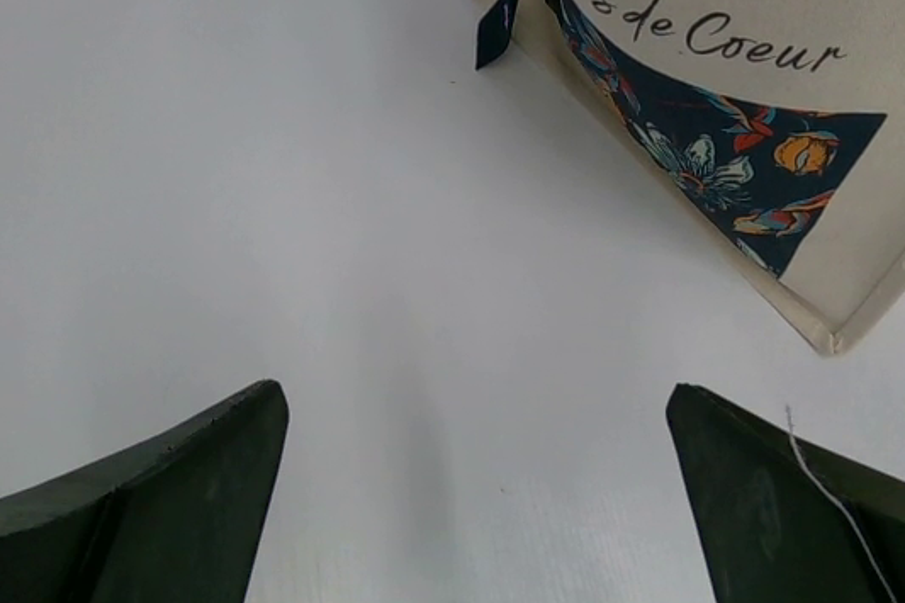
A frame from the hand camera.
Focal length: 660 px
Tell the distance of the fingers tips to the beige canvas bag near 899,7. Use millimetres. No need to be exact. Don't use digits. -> one hundred ninety-two millimetres
